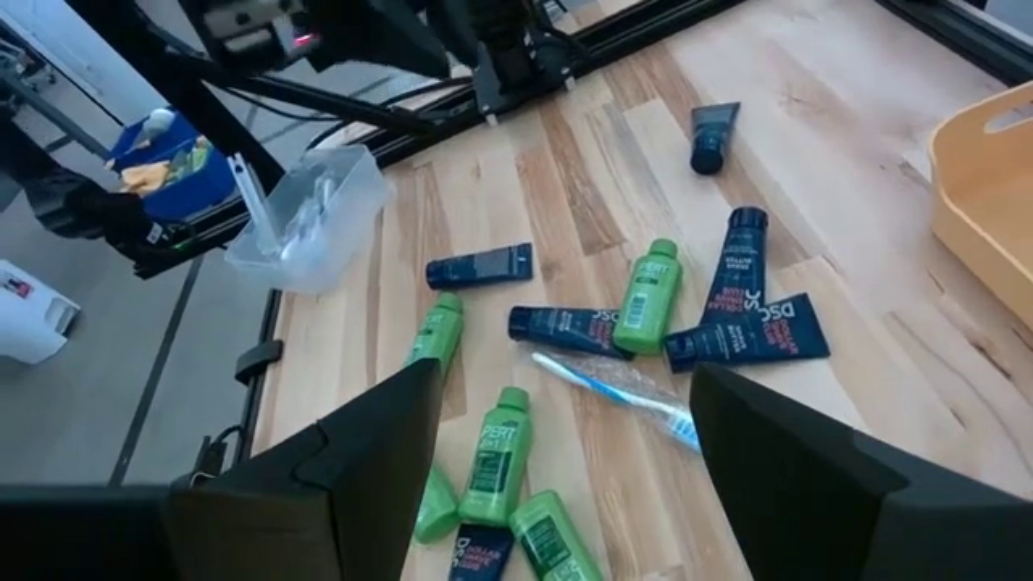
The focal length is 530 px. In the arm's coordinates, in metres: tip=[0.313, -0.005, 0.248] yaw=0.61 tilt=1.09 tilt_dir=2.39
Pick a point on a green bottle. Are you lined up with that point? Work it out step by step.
Green bottle: pixel (639, 331)
Where the gripper would land, going straight down: below the image
Error right in the image ≈ -0.010 m
Error up in the image ≈ 0.171 m
Image right, in the arm's axes = (cos(yaw), sin(yaw)) = (cos(0.61), sin(0.61)) = (0.820, 0.573)
Image up, in the arm's axes = (-sin(yaw), cos(yaw)) = (-0.573, 0.820)
Move = error right · image right + error up · image up = -0.010 · (0.820, 0.573) + 0.171 · (-0.573, 0.820) = (-0.106, 0.134) m
Target = tip + move = (0.313, -0.005) + (-0.106, 0.134) = (0.207, 0.129) m
Length of the move = √((-0.106)² + 0.134²) = 0.171 m
Lined up (within 0.02 m)? 0.171 ≥ 0.02, so no
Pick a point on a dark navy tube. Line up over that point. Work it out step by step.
Dark navy tube: pixel (777, 333)
Where the gripper would land, going straight down: below the image
Error right in the image ≈ 0.079 m
Error up in the image ≈ 0.152 m
Image right, in the arm's axes = (cos(yaw), sin(yaw)) = (cos(0.61), sin(0.61)) = (0.820, 0.573)
Image up, in the arm's axes = (-sin(yaw), cos(yaw)) = (-0.573, 0.820)
Move = error right · image right + error up · image up = 0.079 · (0.820, 0.573) + 0.152 · (-0.573, 0.820) = (-0.022, 0.170) m
Target = tip + move = (0.313, -0.005) + (-0.022, 0.170) = (0.291, 0.165) m
Length of the move = √((-0.022)² + 0.170²) = 0.171 m
Lined up already (within 0.02 m)? 0.171 ≥ 0.02, so no
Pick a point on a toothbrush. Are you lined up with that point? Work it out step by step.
Toothbrush: pixel (622, 394)
Where the gripper would land, going straight down: below the image
Error right in the image ≈ -0.032 m
Error up in the image ≈ 0.134 m
Image right, in the arm's axes = (cos(yaw), sin(yaw)) = (cos(0.61), sin(0.61)) = (0.820, 0.573)
Image up, in the arm's axes = (-sin(yaw), cos(yaw)) = (-0.573, 0.820)
Move = error right · image right + error up · image up = -0.032 · (0.820, 0.573) + 0.134 · (-0.573, 0.820) = (-0.103, 0.092) m
Target = tip + move = (0.313, -0.005) + (-0.103, 0.092) = (0.210, 0.087) m
Length of the move = √((-0.103)² + 0.092²) = 0.138 m
Lined up (within 0.02 m)? 0.138 ≥ 0.02, so no
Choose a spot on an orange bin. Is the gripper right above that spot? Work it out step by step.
Orange bin: pixel (980, 150)
Where the gripper would land, going straight down: below the image
Error right in the image ≈ 0.231 m
Error up in the image ≈ 0.236 m
Image right, in the arm's axes = (cos(yaw), sin(yaw)) = (cos(0.61), sin(0.61)) = (0.820, 0.573)
Image up, in the arm's axes = (-sin(yaw), cos(yaw)) = (-0.573, 0.820)
Move = error right · image right + error up · image up = 0.231 · (0.820, 0.573) + 0.236 · (-0.573, 0.820) = (0.054, 0.326) m
Target = tip + move = (0.313, -0.005) + (0.054, 0.326) = (0.367, 0.321) m
Length of the move = √(0.054² + 0.326²) = 0.330 m
Lined up (within 0.02 m)? 0.330 ≥ 0.02, so no
